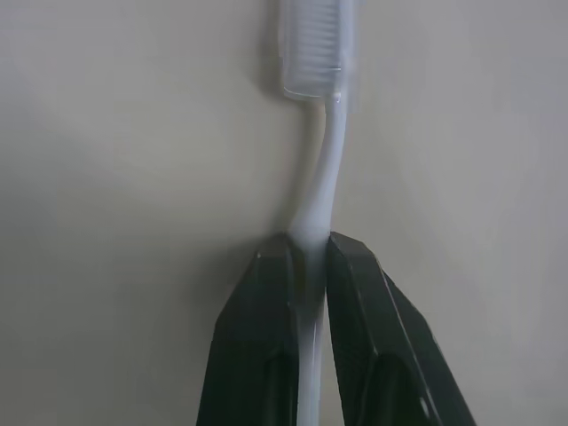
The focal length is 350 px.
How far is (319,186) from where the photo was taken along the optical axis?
0.312 feet

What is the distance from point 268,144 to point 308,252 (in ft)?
0.102

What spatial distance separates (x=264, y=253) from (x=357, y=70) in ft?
0.193

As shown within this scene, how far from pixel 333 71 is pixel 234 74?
0.088ft

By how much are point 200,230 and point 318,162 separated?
1.45 inches

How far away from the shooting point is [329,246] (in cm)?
8.9

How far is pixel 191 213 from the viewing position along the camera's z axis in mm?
90

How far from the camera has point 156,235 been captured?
8.9cm

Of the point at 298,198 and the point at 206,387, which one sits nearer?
the point at 206,387

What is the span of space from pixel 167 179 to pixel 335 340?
5.6cm

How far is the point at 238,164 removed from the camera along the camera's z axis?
0.306 ft

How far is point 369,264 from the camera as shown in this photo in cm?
7.4

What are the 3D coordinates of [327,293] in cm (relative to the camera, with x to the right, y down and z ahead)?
(1.0, 1.8, 8.0)

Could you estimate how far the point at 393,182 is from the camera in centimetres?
10.0

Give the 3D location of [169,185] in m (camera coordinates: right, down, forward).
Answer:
(-0.029, -0.007, 0.089)

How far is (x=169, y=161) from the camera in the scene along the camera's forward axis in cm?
8.9

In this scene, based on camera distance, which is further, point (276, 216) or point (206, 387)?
point (276, 216)

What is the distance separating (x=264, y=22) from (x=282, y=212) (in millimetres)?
52

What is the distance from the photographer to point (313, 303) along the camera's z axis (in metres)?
0.090

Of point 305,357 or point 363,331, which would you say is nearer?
point 363,331

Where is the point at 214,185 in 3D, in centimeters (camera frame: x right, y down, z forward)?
(-1.8, -0.8, 9.2)
